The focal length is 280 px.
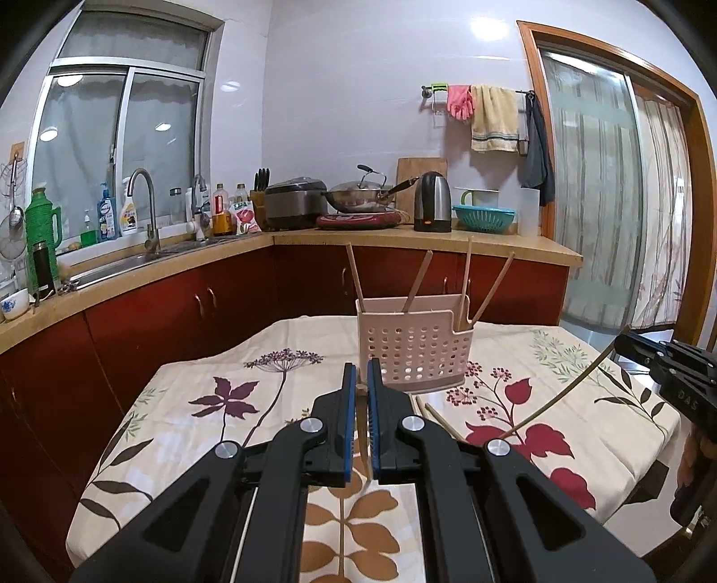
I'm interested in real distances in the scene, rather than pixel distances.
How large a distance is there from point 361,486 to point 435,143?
1.44 meters

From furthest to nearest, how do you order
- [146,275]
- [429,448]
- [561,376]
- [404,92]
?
[404,92], [146,275], [561,376], [429,448]

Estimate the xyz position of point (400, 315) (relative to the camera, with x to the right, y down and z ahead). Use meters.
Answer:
(0.056, 0.020, 0.380)

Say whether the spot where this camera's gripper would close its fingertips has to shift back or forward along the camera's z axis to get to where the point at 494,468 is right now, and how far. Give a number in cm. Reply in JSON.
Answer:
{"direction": "back", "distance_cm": 7.7}

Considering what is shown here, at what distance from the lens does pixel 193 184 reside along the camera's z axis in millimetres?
1142

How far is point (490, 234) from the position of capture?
3.261 ft

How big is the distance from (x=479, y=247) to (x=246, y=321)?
0.85 metres

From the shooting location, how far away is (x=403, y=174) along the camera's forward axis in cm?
129.4

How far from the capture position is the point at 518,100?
0.91 metres

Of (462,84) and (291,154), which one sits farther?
(291,154)

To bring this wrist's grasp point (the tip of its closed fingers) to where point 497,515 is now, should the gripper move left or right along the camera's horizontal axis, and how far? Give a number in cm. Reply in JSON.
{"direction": "right", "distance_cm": 3.2}

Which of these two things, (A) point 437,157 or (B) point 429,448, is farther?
(A) point 437,157

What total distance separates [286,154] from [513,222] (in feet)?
4.56

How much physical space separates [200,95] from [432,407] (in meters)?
1.94

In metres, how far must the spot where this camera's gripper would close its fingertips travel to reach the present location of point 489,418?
0.33

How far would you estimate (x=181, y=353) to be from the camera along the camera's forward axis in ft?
2.31

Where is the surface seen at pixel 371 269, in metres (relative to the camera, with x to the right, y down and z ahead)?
(0.038, -0.110, 0.946)

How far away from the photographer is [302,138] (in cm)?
146.4

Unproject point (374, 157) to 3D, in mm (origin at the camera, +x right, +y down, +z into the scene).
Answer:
(76, -784, 1348)

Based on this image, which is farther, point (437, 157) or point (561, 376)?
point (437, 157)

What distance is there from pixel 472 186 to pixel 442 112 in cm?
42.9

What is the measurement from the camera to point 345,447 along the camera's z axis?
0.07 metres

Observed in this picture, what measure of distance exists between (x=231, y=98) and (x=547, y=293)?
1.95 m

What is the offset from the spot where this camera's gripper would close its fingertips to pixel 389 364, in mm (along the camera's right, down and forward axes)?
(45, 62, 282)

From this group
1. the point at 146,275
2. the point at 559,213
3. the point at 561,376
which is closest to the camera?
the point at 561,376

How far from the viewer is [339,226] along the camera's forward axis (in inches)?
41.80

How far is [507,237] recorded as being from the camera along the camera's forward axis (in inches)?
35.39
